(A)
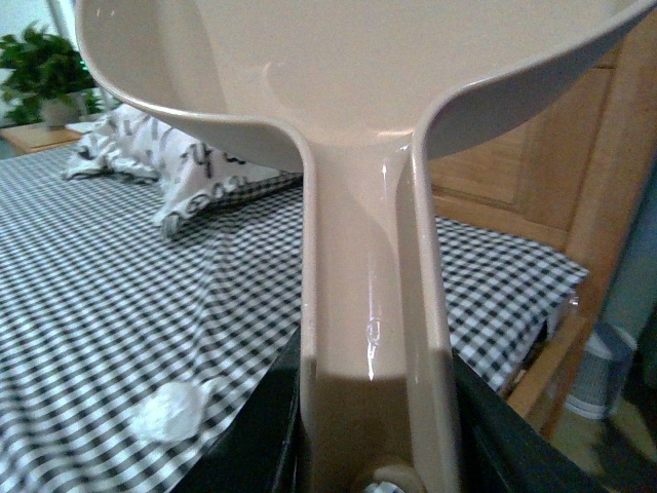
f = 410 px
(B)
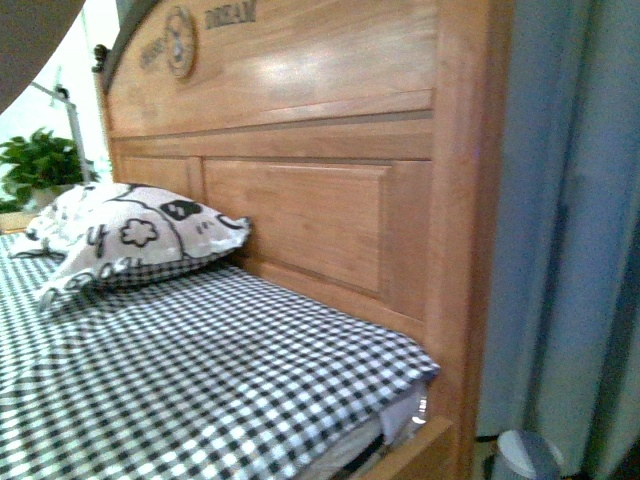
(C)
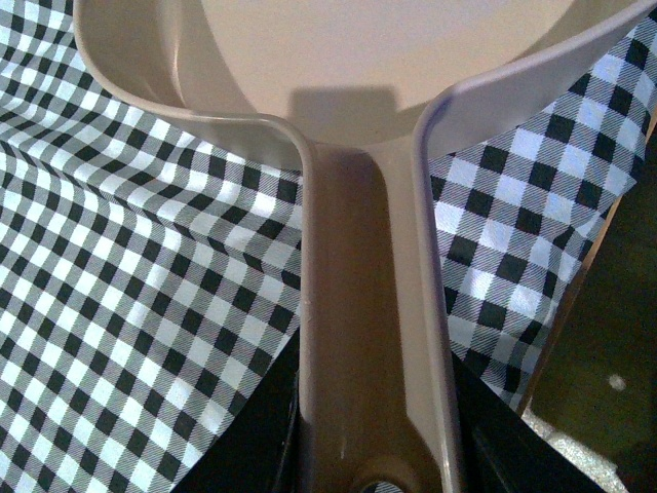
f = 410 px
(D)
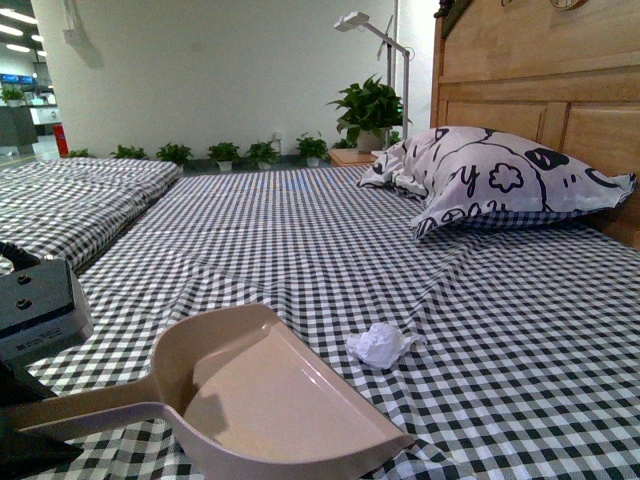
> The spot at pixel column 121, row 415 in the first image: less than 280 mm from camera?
no
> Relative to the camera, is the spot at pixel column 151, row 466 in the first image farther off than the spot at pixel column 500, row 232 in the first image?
no
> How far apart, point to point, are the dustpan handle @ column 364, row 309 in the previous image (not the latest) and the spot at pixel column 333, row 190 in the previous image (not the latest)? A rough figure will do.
The distance is about 29 mm.
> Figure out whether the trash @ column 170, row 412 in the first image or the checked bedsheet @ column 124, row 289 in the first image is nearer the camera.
The trash is closer.
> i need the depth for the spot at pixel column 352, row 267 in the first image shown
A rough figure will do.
Close to 101 mm.
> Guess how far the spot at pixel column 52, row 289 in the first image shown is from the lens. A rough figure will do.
Around 596 mm.
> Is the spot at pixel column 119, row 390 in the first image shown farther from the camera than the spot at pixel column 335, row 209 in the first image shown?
yes
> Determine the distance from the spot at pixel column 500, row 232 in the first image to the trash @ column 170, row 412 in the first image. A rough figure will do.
They're about 571 mm apart.
